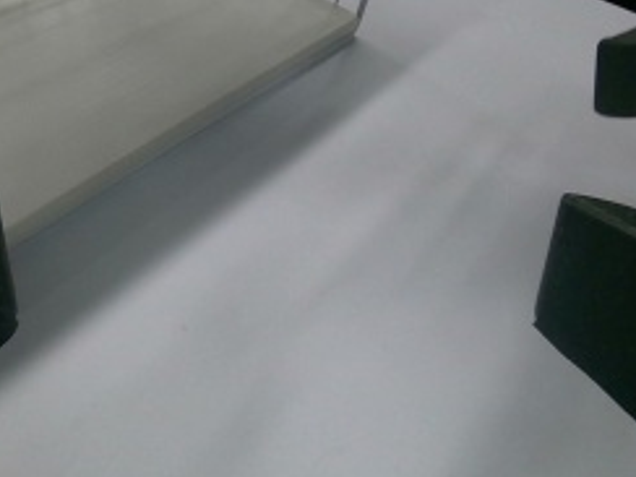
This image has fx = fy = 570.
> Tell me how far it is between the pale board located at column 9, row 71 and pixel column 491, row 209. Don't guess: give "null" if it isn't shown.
244 millimeters
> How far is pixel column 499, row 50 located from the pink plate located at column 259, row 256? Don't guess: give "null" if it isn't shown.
null
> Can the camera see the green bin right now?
no
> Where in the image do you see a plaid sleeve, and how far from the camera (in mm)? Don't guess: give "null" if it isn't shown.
null
